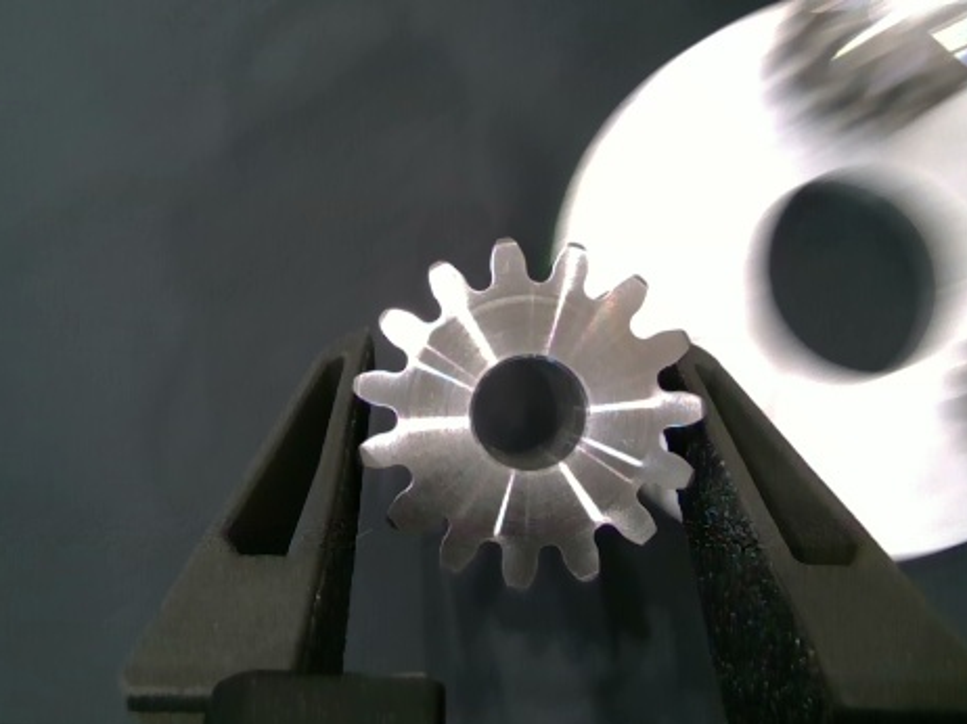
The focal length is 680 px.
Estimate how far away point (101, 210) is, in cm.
18.2
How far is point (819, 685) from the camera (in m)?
0.07
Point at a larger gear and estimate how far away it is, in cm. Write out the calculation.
Pixel: (536, 471)
Endpoints: (507, 240), (547, 545)
Size in the image = sqrt((547 - 507)^2 + (545 - 240)^2) = 308 px
True size: about 4.3 cm
Depth = focal length * true size / size in the image = 680 * 4.3 / 308 = 9.5 cm
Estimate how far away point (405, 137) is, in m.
0.18
